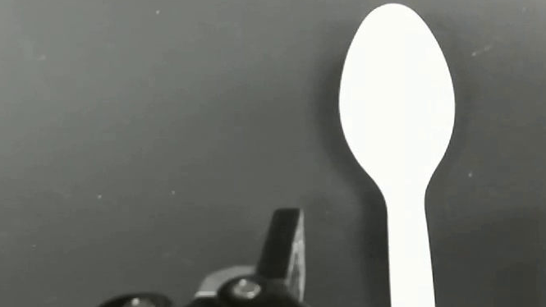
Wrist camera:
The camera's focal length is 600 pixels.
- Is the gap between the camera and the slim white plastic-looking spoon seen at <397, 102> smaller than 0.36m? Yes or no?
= yes
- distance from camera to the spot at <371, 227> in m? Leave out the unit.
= 0.188
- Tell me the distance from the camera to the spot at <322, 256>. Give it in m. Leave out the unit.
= 0.193
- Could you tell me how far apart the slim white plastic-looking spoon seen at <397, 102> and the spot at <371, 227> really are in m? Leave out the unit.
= 0.043
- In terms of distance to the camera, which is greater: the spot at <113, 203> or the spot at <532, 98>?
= spot at <113, 203>
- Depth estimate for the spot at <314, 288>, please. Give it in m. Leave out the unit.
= 0.195
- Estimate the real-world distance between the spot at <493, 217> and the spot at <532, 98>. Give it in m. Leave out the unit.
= 0.039
